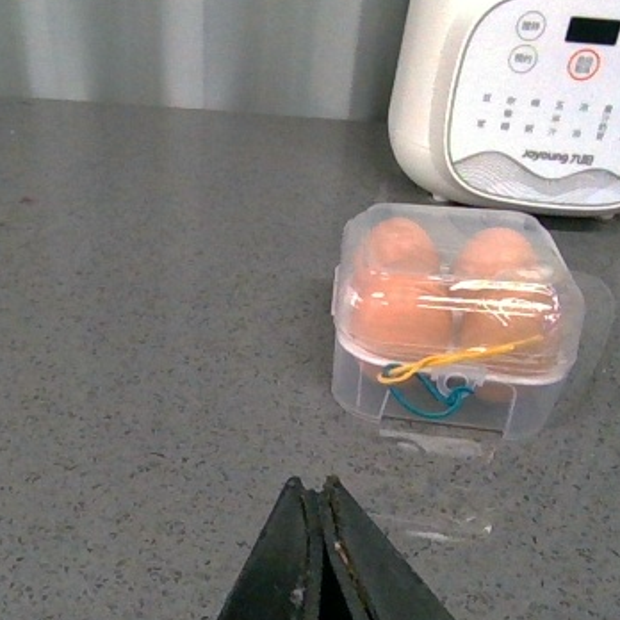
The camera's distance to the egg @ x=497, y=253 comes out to 0.323 m.
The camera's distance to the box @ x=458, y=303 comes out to 0.287 m.
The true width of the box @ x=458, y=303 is 0.100 m.
